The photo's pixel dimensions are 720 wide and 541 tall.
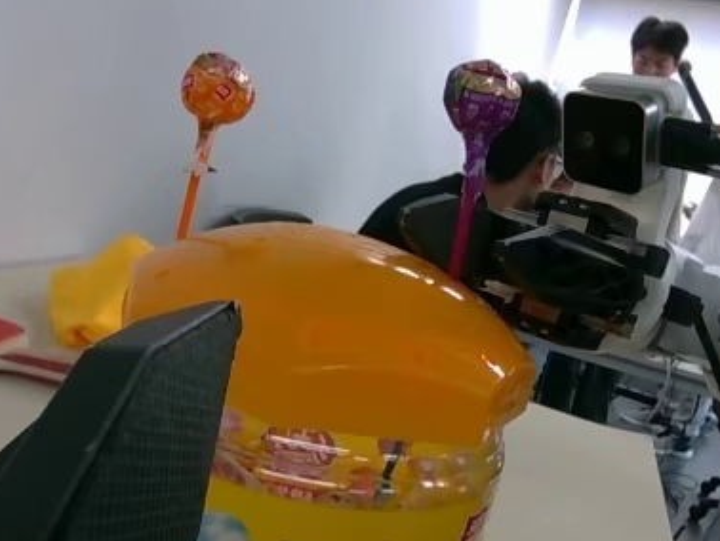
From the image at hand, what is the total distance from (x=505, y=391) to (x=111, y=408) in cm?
14.0

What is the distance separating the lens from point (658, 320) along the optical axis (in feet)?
1.100

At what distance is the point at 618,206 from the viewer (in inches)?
12.75

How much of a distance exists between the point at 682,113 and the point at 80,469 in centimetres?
31.4

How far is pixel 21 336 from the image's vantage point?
0.617m

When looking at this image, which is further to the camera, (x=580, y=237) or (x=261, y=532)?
(x=580, y=237)

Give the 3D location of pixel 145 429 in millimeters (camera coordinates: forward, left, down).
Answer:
(73, 20, 15)

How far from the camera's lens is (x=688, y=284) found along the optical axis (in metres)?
0.364

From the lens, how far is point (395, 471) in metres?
0.175

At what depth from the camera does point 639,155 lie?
0.304 metres

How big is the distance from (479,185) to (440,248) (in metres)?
0.028

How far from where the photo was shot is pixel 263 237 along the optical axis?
0.200m

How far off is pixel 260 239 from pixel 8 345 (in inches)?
18.65

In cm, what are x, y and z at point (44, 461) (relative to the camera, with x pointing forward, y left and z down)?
(6.4, 2.6, 1.6)

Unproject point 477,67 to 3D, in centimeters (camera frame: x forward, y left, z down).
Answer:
(24.4, -3.8, -6.6)

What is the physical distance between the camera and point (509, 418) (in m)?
0.200

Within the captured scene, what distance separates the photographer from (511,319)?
0.273 meters

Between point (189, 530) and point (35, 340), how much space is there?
2.018 ft

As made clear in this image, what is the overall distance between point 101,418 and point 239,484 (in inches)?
4.14
